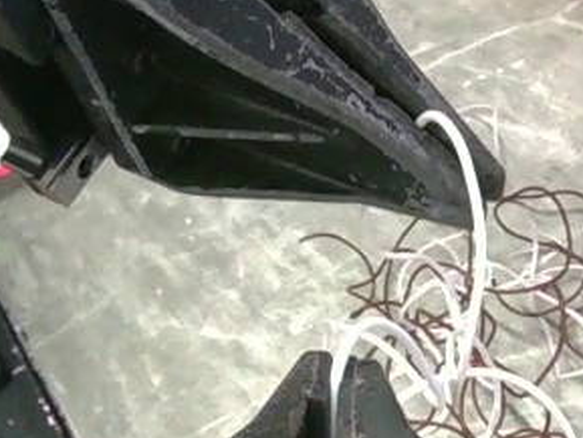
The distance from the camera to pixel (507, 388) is 16.7 in.
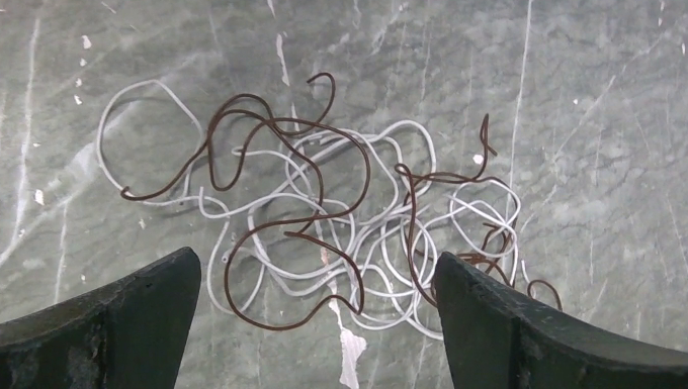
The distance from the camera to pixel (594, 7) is 13.3 in.
